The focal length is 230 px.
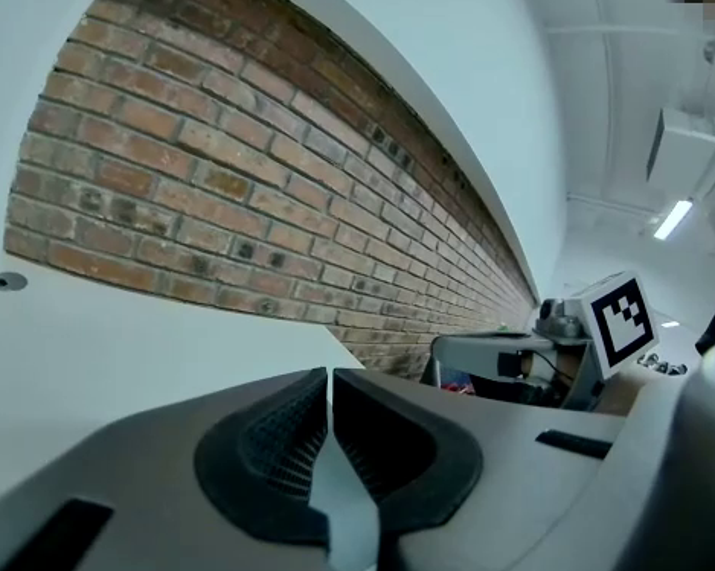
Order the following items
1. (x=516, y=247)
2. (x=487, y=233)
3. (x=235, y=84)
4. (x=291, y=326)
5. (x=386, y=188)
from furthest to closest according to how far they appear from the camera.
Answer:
(x=516, y=247)
(x=487, y=233)
(x=386, y=188)
(x=291, y=326)
(x=235, y=84)

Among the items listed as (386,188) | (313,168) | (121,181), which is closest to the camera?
(121,181)

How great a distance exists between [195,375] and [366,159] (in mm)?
616

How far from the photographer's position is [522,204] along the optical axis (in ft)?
3.641

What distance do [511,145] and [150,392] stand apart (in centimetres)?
131.7

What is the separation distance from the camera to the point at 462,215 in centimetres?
99.4

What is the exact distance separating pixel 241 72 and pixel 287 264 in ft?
1.449

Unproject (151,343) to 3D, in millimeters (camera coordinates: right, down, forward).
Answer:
(-305, 97, 266)

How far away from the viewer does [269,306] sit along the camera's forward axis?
555mm

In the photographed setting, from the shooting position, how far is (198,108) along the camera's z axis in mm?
293

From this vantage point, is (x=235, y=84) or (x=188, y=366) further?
(x=235, y=84)

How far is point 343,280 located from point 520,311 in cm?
325.1

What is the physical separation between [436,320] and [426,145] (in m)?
0.833

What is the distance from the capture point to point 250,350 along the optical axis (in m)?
0.396

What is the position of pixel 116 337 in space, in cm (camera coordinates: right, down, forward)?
(-34.2, 8.6, 22.8)

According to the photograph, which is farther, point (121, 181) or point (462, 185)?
point (462, 185)

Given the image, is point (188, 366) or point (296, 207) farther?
point (296, 207)

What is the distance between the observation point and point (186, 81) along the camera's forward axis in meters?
0.255

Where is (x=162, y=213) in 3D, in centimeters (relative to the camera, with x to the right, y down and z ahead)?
(-36.4, -12.9, 32.9)

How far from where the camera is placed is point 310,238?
55.6 cm

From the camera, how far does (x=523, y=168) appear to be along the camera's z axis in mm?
981

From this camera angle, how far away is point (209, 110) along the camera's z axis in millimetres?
307

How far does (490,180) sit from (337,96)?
62.9 cm
